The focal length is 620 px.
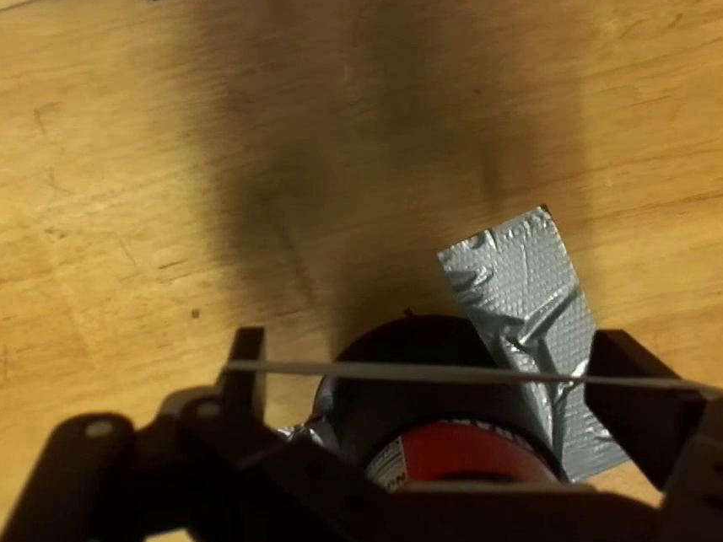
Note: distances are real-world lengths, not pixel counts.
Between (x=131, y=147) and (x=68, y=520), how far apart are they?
0.608 feet

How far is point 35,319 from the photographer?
0.852ft

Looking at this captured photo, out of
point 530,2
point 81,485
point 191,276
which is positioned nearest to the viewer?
point 81,485

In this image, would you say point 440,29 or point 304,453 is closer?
point 304,453

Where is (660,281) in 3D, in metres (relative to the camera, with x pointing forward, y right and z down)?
(0.264, 0.121, 0.004)

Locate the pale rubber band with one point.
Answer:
(394, 371)

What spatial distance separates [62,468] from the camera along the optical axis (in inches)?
3.71

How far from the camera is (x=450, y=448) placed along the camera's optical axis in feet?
0.64

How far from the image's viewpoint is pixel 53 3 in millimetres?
224

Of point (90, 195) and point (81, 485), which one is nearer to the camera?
point (81, 485)

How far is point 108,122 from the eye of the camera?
237 mm

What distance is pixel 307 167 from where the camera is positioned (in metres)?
0.24

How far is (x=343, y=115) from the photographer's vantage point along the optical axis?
240 millimetres

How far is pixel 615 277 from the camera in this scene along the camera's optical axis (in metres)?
0.26

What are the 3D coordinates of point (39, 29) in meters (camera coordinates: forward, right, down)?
(0.227, -0.123, -0.093)

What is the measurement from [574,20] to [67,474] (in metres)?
0.22

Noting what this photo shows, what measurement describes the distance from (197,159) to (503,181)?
0.399 feet

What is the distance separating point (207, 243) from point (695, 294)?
0.661 feet
